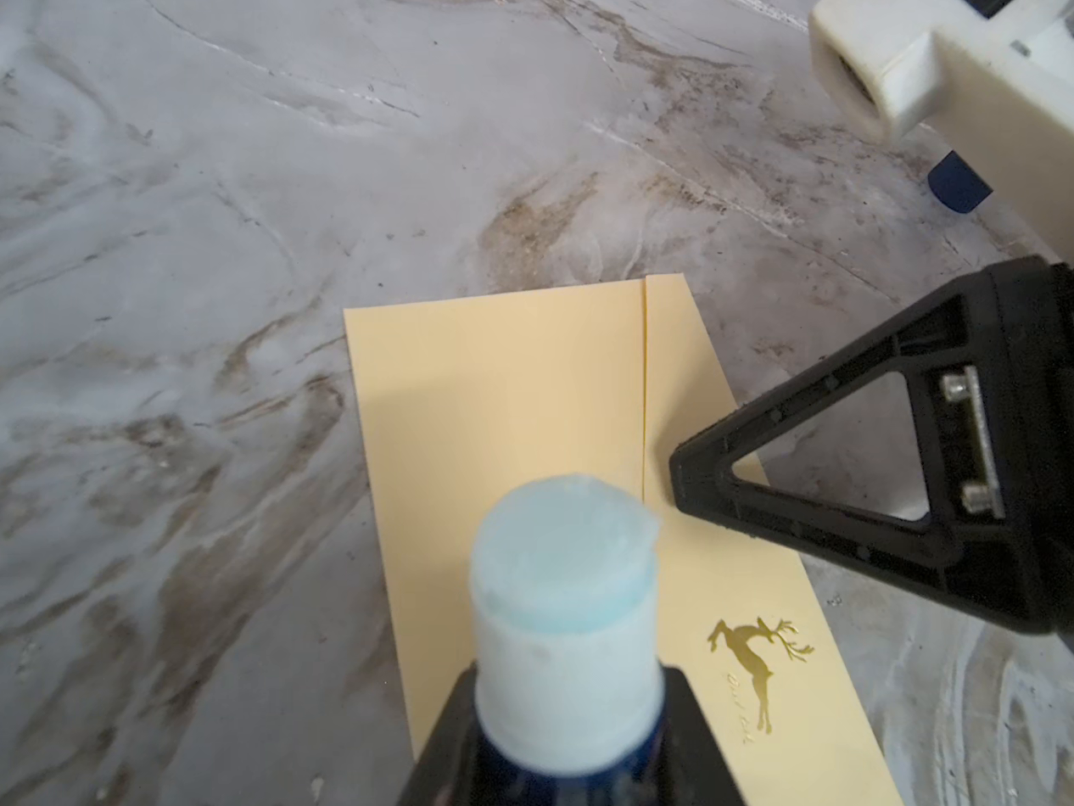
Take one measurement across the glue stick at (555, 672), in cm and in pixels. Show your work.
Physical span ≈ 2.2 cm
Endpoints: (477, 675), (660, 668)
Span in the image = √((660 − 477)² + (675 − 668)²) = 183 px
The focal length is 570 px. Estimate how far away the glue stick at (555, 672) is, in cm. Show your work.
Depth = focal length × physical span / span in the image = 570 × 2.2 / 183 = 6.9 cm
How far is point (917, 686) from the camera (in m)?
0.16
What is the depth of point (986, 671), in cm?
16.6
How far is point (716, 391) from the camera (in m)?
0.18
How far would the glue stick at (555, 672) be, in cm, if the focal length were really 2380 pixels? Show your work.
Depth = focal length × physical span / span in the image = 2380 × 2.2 / 183 = 28.6 cm
